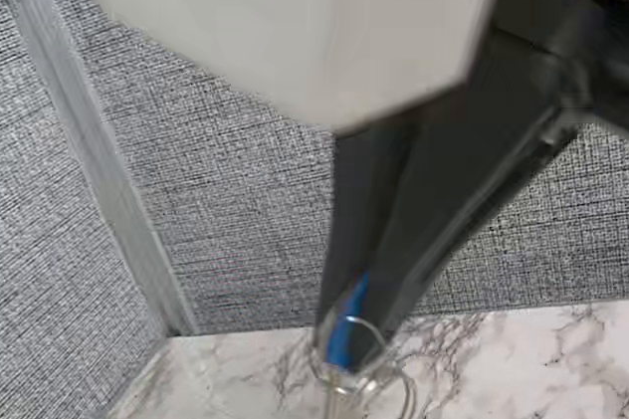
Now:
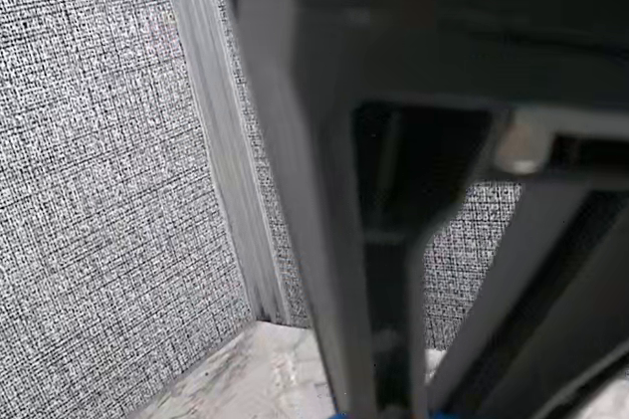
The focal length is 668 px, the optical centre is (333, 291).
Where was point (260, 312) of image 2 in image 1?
[168, 329]
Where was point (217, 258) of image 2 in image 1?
[119, 287]
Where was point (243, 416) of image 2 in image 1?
out of view
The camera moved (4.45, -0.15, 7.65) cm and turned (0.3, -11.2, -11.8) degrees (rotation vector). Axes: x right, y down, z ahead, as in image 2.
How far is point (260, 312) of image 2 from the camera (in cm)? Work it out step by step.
Match in image 1: (168, 329)
Lens distortion: small
With the camera's turn undone = (168, 329) rotated by (-0.3, 11.2, 11.8) degrees = (296, 311)
Disparity in x = 296 - 260 = 36 px
Pixels from centre = 296 - 333 = -37 px
Depth = (focal length * move right - pixels from centre * move ahead) / disparity = (668 * 4.45 - (-37) * 7.65) / 36 = (2972.6 - (-283.05)) / 36 = 3255.65 / 36 = 90.4 cm
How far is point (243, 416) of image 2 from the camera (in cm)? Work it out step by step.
Match in image 1: out of view, so can't triangulate
Depth: about 65.8 cm
